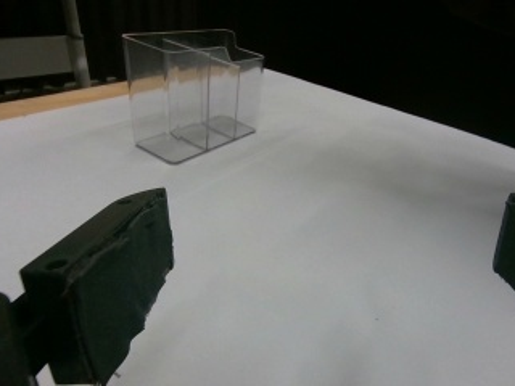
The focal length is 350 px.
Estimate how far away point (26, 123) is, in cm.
34.8
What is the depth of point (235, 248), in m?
0.25
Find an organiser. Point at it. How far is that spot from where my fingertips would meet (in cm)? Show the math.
Where the fingertips would meet: at (330, 216), depth ≈ 11.4 cm
Organiser: at (195, 76), depth ≈ 30.2 cm
Ahead = object depth − fingertip depth = 30.2 − 11.4 = 18.8 cm
Right of the fingertips ≈ -10.1 cm
Down from the fingertips ≈ -10.9 cm
Straight-line distance = √(ahead² + right² + down²) = √(18.8² + (-10.1)² + (-10.9)²) = 24.0 cm
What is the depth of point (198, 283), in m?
0.21
